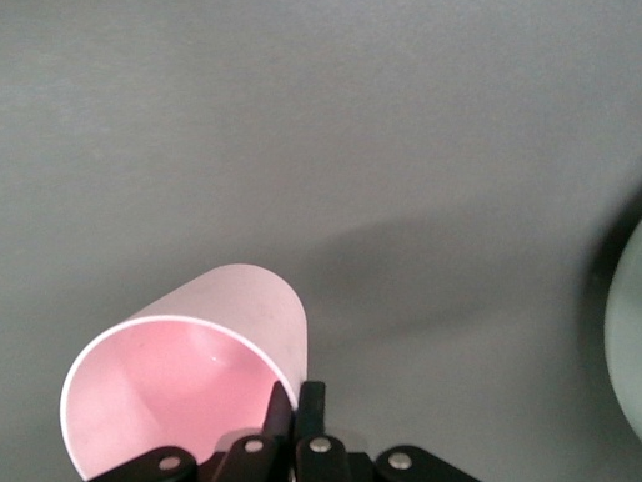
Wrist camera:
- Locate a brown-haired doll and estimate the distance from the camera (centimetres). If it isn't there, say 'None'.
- None
- Quick one: depth of the spot at x=294, y=262?
- 29.6 centimetres
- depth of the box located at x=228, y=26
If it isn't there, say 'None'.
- None
- depth from camera for the pink cup located at x=186, y=363
If it isn't there, say 'None'.
- 20.6 centimetres
- How far away from the viewer does the spot at x=59, y=441 sit?
- 32.8 centimetres
